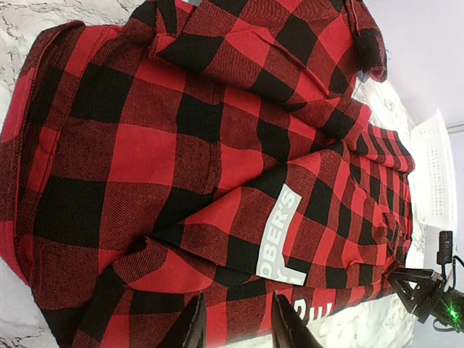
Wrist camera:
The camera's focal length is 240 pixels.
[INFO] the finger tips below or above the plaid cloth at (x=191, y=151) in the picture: Below.
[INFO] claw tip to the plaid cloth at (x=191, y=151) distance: 4 inches.
